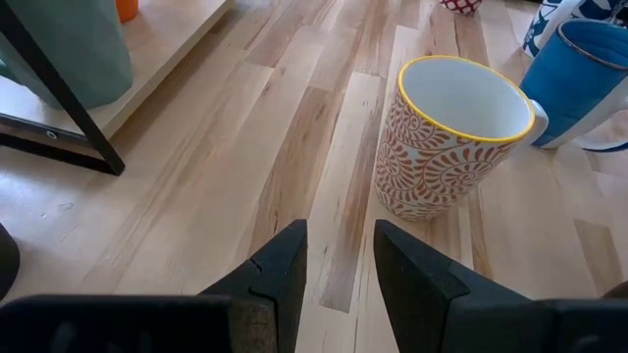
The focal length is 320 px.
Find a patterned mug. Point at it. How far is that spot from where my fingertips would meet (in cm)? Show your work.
Where the fingertips would meet: pixel (345, 235), depth ≈ 11.0 cm
Patterned mug: pixel (463, 116), depth ≈ 24.0 cm
Ahead = object depth − fingertip depth = 24.0 − 11.0 = 13.0 cm
Right of the fingertips ≈ 10.2 cm
Down from the fingertips ≈ -6.7 cm
Distance = √(ahead² + right² + down²) = √(13.0² + 10.2² + (-6.7)²) = 17.8 cm
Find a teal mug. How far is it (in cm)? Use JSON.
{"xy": [73, 27], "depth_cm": 19.7}
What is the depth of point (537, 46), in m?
0.435
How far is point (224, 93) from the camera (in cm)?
33.6
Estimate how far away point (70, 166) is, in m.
0.260
